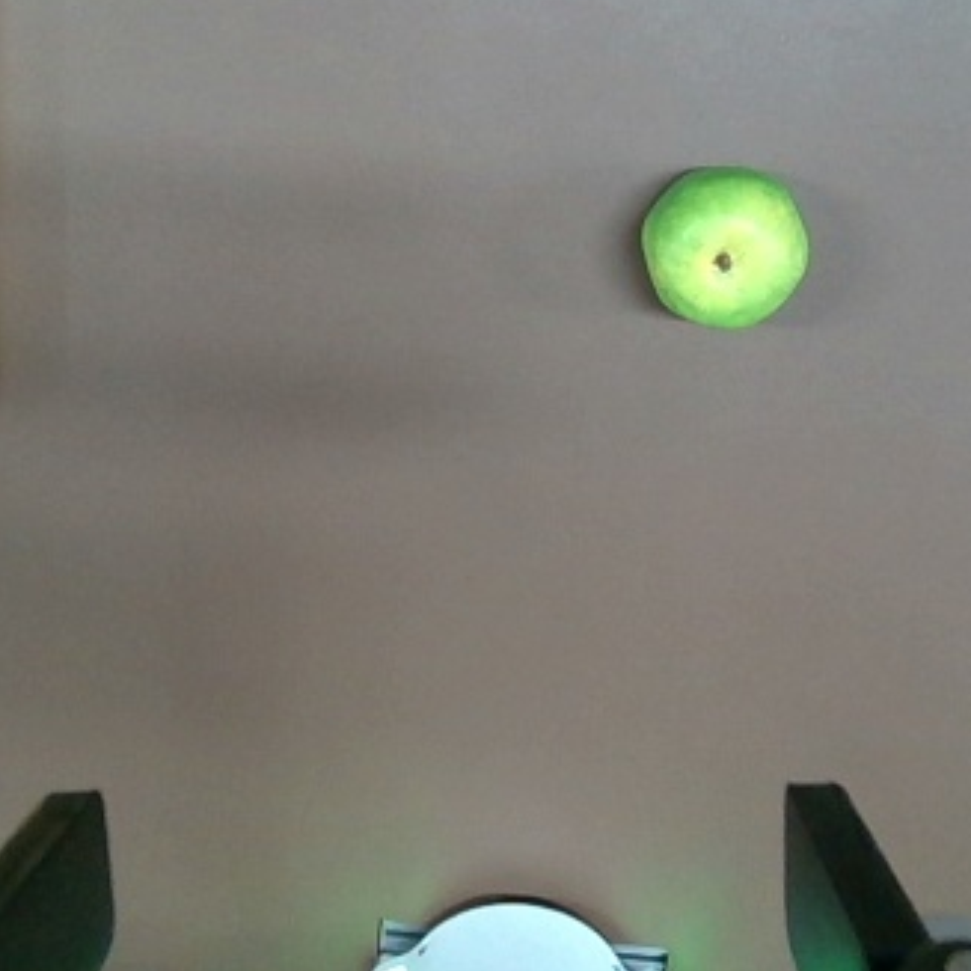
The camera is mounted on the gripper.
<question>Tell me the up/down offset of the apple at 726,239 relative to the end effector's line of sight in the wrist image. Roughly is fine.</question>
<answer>up 86 millimeters</answer>
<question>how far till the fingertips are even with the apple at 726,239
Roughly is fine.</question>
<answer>around 380 millimeters</answer>
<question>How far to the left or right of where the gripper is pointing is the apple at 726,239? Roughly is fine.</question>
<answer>right 108 millimeters</answer>
